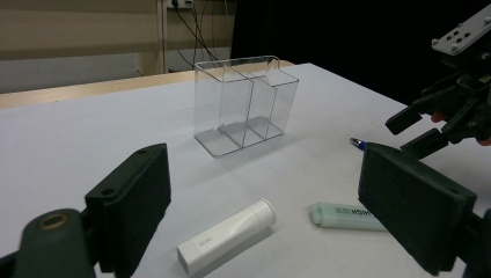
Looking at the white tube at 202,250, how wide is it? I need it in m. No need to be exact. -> 0.02 m
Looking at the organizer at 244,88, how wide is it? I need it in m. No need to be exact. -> 0.13 m
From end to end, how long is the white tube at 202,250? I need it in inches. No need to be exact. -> 3 in
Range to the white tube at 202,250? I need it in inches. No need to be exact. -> 8 in
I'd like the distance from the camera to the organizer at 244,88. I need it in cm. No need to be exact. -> 28 cm
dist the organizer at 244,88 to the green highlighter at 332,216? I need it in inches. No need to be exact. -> 6 in
